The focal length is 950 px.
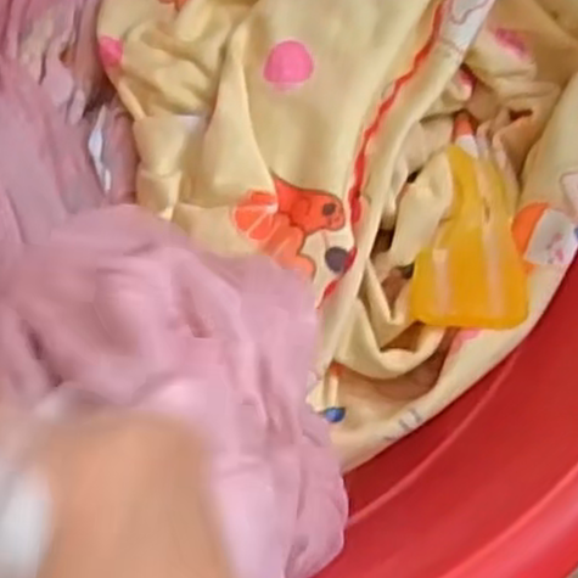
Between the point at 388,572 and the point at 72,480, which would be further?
the point at 388,572

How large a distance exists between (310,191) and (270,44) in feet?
0.292

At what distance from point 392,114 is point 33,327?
22.7 centimetres

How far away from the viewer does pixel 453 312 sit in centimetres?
50.9

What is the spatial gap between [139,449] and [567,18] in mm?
382

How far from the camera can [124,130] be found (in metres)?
0.536

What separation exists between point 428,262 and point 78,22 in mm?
261

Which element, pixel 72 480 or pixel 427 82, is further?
pixel 427 82

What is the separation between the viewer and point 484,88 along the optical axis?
1.870 feet

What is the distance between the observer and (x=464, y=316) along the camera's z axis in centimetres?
50.7

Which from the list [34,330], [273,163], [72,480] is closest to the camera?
[72,480]

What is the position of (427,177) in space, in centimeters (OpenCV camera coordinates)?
(7.4, -6.0, 53.2)

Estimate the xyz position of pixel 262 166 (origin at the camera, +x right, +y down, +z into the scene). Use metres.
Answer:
(-0.014, -0.062, 0.495)

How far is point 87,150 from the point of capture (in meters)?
0.541

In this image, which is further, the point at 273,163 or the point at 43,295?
the point at 273,163

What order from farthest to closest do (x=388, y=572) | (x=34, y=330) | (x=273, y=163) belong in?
(x=273, y=163) > (x=388, y=572) > (x=34, y=330)

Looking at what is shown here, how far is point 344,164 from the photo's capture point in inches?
19.30

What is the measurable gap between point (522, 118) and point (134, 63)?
219 mm

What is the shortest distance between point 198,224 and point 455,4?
0.177m

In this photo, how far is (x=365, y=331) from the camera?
513mm

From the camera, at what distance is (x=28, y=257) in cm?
41.4

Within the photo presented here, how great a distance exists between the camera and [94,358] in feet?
1.123

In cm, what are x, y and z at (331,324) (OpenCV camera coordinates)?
(2.1, 1.8, 49.4)
